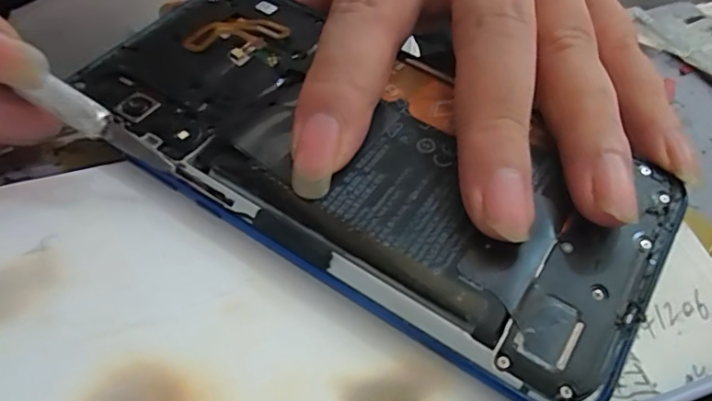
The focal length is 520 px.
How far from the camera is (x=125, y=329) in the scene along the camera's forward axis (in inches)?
4.59

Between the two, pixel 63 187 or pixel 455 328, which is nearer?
pixel 455 328

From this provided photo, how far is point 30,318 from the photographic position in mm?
119

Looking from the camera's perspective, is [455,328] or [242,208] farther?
[242,208]

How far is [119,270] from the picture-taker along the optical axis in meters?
0.125

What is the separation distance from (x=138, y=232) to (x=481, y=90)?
0.292 ft

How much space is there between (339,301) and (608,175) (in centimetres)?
6.7

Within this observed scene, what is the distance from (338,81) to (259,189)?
0.108 feet

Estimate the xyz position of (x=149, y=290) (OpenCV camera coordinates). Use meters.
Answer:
(-0.046, 0.020, 0.122)

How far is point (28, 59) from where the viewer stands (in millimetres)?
125

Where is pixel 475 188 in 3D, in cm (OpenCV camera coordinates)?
(2.7, -0.3, 11.6)

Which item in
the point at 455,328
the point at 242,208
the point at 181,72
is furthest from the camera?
the point at 181,72

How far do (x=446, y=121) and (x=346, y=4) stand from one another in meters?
0.041

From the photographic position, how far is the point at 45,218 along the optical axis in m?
0.135

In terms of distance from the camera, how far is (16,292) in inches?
4.83

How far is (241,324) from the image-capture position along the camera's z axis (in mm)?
116

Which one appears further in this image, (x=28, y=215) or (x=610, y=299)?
(x=28, y=215)

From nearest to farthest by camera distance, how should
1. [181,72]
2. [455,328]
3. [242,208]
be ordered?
1. [455,328]
2. [242,208]
3. [181,72]

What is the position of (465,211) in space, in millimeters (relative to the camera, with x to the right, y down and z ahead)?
(26, 3, 121)

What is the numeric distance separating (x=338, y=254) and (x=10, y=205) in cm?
8.5

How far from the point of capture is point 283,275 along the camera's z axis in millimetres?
122

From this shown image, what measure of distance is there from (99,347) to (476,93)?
0.100 m

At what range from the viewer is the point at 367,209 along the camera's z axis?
0.407 feet
